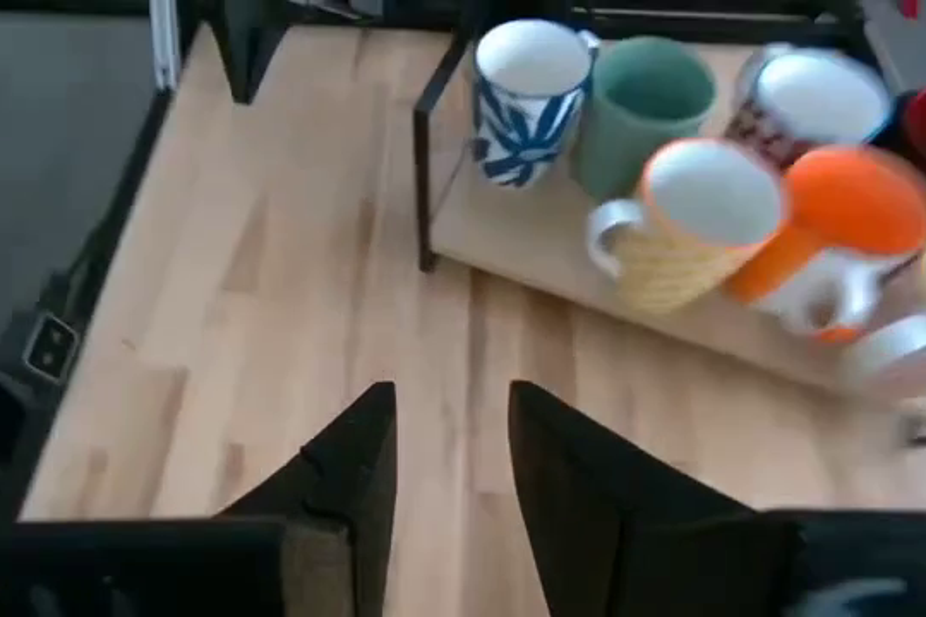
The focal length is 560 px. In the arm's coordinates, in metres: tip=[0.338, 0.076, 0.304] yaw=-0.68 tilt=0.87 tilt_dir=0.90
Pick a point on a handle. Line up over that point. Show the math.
Handle: at (619, 213)
Spot straight below the gripper: (431, 560)
Error right in the picture ≈ 0.118 m
Error up in the picture ≈ 0.184 m
Picture right, in the arm's axes = (cos(yaw), sin(yaw)) = (cos(-0.68), sin(-0.68)) = (0.778, -0.629)
Picture up, in the arm's axes = (-sin(yaw), cos(yaw)) = (0.629, 0.778)
Move = error right · picture right + error up · picture up = 0.118 · (0.778, -0.629) + 0.184 · (0.629, 0.778) = (0.208, 0.069) m
Target = tip + move = (0.338, 0.076) + (0.208, 0.069) = (0.546, 0.145) m
Distance to move = √(0.208² + 0.069²) = 0.219 m
Already lined up (within 0.02 m)? 0.219 ≥ 0.02, so no
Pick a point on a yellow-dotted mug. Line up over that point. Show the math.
Yellow-dotted mug: at (707, 215)
Spot straight below the gripper: (431, 560)
Error right in the picture ≈ 0.175 m
Error up in the picture ≈ 0.187 m
Picture right, in the arm's axes = (cos(yaw), sin(yaw)) = (cos(-0.68), sin(-0.68)) = (0.778, -0.629)
Picture up, in the arm's axes = (-sin(yaw), cos(yaw)) = (0.629, 0.778)
Move = error right · picture right + error up · picture up = 0.175 · (0.778, -0.629) + 0.187 · (0.629, 0.778) = (0.254, 0.035) m
Target = tip + move = (0.338, 0.076) + (0.254, 0.035) = (0.592, 0.111) m
Distance to move = √(0.254² + 0.035²) = 0.256 m
Already lined up (within 0.02 m)? 0.256 ≥ 0.02, so no
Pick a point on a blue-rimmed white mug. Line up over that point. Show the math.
Blue-rimmed white mug: at (535, 57)
Spot straight below the gripper: (431, 560)
Error right in the picture ≈ 0.079 m
Error up in the picture ≈ 0.319 m
Picture right, in the arm's axes = (cos(yaw), sin(yaw)) = (cos(-0.68), sin(-0.68)) = (0.778, -0.629)
Picture up, in the arm's axes = (-sin(yaw), cos(yaw)) = (0.629, 0.778)
Move = error right · picture right + error up · picture up = 0.079 · (0.778, -0.629) + 0.319 · (0.629, 0.778) = (0.262, 0.198) m
Target = tip + move = (0.338, 0.076) + (0.262, 0.198) = (0.600, 0.274) m
Distance to move = √(0.262² + 0.198²) = 0.328 m
Already lined up (within 0.02 m)? 0.328 ≥ 0.02, so no
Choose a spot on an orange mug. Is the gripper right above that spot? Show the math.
Orange mug: at (863, 197)
Spot straight below the gripper: (431, 560)
Error right in the picture ≈ 0.274 m
Error up in the picture ≈ 0.196 m
Picture right, in the arm's axes = (cos(yaw), sin(yaw)) = (cos(-0.68), sin(-0.68)) = (0.778, -0.629)
Picture up, in the arm's axes = (-sin(yaw), cos(yaw)) = (0.629, 0.778)
Move = error right · picture right + error up · picture up = 0.274 · (0.778, -0.629) + 0.196 · (0.629, 0.778) = (0.336, -0.020) m
Target = tip + move = (0.338, 0.076) + (0.336, -0.020) = (0.674, 0.056) m
Distance to move = √(0.336² + (-0.020)²) = 0.337 m
Lined up (within 0.02 m)? 0.337 ≥ 0.02, so no
